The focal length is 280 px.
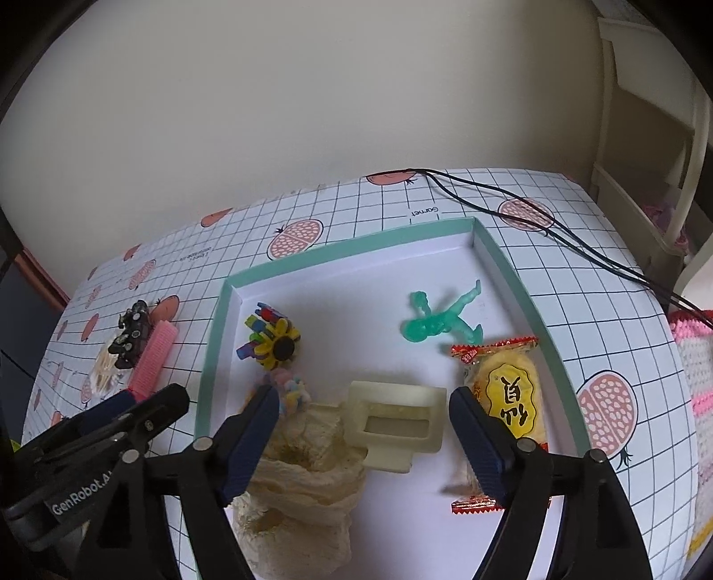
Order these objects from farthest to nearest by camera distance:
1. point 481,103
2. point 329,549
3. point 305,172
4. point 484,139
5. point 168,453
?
point 305,172
point 484,139
point 481,103
point 168,453
point 329,549

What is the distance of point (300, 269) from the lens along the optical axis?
0.768 feet

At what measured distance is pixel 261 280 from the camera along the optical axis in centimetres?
23.7

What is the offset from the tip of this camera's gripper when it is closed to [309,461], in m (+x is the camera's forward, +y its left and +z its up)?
(0.002, 0.029, -0.042)

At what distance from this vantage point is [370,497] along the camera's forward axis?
5.20 inches

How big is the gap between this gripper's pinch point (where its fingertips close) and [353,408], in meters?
0.015

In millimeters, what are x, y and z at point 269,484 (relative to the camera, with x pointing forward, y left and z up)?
(103, 42, -78)

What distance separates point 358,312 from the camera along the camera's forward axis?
21.1 cm

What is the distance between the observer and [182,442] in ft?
0.576

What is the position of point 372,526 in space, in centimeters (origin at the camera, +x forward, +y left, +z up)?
(12.1, -0.6, -12.0)

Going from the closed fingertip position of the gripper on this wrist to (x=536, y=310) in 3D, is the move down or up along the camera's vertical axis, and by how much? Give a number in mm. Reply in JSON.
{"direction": "up", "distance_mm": 39}

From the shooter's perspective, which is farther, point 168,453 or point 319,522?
point 168,453

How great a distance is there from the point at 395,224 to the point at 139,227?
1.968ft

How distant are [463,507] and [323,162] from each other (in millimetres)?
442

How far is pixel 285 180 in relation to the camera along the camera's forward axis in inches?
15.75

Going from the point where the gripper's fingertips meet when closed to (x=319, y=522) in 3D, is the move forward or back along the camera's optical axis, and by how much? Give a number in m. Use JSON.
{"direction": "back", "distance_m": 0.029}

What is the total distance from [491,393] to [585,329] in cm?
11.2

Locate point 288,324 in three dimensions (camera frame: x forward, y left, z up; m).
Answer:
(0.181, 0.049, -0.007)

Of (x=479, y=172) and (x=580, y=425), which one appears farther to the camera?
(x=479, y=172)

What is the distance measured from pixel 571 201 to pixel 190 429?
0.468 meters

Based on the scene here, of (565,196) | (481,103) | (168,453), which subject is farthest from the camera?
(481,103)

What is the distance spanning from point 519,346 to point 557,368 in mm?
28

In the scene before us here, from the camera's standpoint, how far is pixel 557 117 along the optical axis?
0.820 ft

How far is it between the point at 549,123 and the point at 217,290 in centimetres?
51.4

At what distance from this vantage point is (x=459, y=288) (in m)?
0.203

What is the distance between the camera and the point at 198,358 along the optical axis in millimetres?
225
